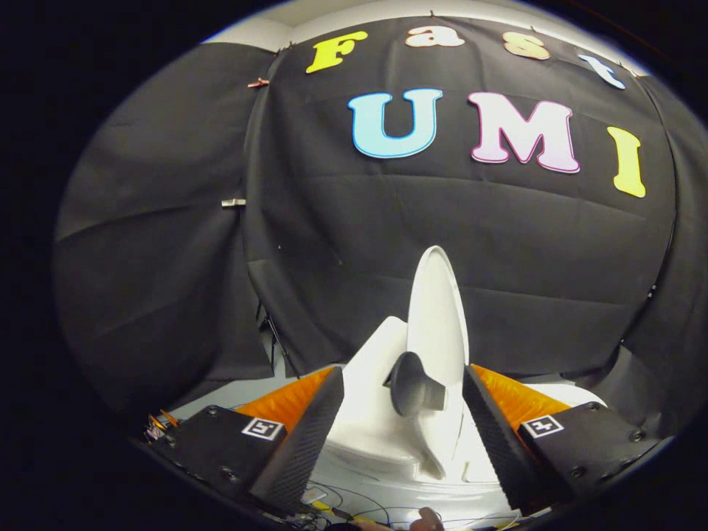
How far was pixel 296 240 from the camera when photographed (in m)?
1.005

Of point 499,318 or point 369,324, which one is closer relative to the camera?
point 499,318

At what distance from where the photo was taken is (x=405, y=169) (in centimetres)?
73.4

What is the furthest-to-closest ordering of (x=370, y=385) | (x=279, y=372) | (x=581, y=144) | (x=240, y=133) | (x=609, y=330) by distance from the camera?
(x=279, y=372)
(x=240, y=133)
(x=609, y=330)
(x=581, y=144)
(x=370, y=385)

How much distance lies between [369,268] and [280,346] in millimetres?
724

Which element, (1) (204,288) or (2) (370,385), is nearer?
(2) (370,385)

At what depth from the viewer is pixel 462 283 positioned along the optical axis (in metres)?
0.750

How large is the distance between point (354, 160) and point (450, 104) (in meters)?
0.416

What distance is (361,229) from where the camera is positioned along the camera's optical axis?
860 mm

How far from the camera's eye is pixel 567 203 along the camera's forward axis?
1.671 ft

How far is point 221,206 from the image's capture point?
37.73 inches

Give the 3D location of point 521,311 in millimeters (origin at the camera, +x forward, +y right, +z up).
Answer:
(676, 573, -184)

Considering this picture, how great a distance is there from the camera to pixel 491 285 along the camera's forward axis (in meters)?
0.705

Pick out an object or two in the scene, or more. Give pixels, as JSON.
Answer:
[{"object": "grey handle", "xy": [411, 383]}, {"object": "toilet lid", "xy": [436, 317]}]

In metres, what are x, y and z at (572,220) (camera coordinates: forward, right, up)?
(0.513, 0.667, 0.180)

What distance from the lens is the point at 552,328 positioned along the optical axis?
0.633 m

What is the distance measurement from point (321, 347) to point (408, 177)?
996mm

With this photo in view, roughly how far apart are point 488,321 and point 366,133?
2.968 ft
